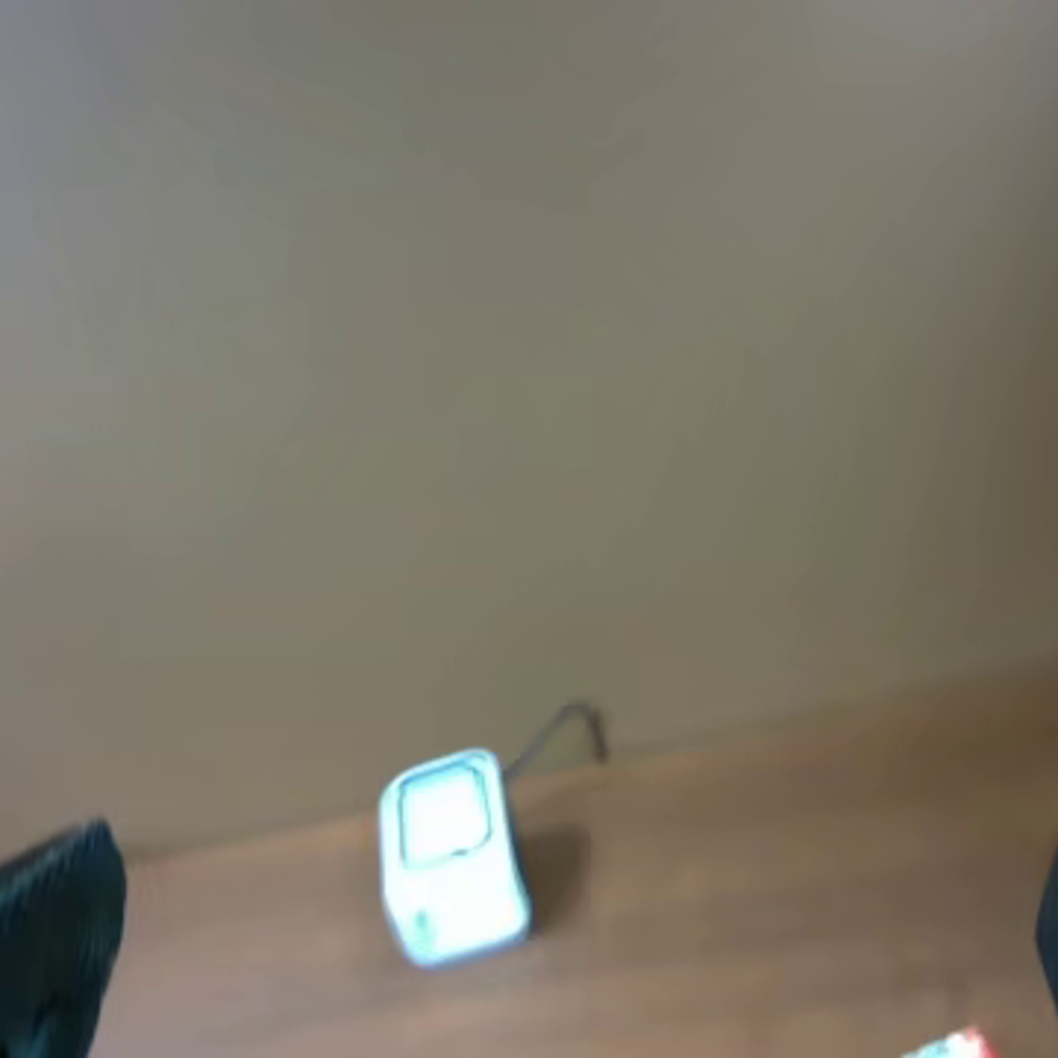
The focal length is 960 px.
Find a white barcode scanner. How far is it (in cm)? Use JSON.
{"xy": [456, 900], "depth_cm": 65.4}
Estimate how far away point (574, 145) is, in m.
0.633
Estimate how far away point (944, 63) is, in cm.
60.2
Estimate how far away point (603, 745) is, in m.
0.828
